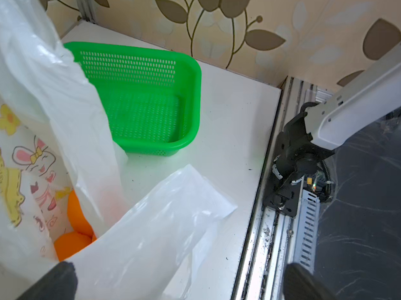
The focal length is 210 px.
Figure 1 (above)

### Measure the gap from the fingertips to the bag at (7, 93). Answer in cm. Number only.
21

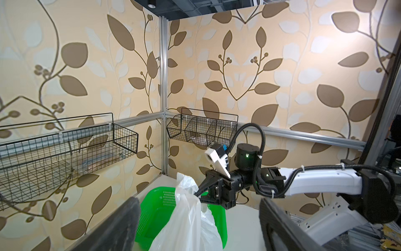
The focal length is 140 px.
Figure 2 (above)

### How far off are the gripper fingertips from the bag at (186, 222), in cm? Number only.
13

